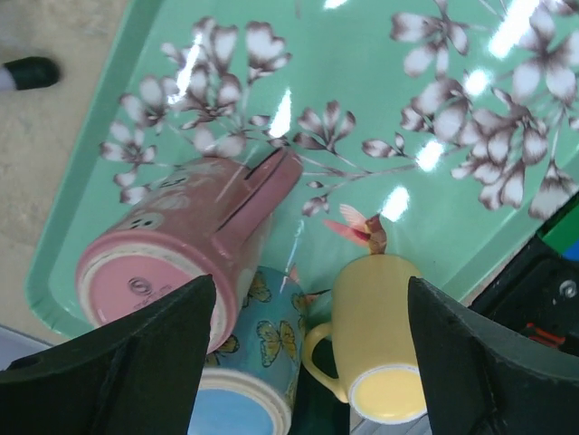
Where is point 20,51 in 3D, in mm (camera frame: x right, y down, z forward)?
(-181, -113, 284)

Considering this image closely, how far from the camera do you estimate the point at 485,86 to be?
0.24m

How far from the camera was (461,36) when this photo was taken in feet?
0.76

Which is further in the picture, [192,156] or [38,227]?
[38,227]

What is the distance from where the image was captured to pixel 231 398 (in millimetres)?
235

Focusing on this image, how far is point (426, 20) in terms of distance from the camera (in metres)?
0.23

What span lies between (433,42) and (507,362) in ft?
0.74

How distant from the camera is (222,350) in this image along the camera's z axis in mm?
245

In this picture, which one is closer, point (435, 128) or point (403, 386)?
point (403, 386)

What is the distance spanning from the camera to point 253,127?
27.8 centimetres

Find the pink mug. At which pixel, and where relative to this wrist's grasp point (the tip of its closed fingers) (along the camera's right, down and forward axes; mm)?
(182, 245), offset (-59, -12, 44)

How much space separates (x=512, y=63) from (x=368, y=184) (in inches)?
4.83

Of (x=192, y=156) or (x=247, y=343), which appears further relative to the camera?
(x=192, y=156)

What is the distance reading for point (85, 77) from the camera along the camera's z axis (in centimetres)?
28.5

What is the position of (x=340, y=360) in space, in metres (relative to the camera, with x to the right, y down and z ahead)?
(0.034, 0.094, 0.254)

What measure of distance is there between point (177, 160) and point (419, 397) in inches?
9.16

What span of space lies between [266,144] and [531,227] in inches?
8.00

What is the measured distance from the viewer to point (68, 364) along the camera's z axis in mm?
73

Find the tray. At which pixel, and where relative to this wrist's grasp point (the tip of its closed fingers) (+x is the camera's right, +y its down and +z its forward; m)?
(485, 54), offset (0.116, -0.129, 0.087)
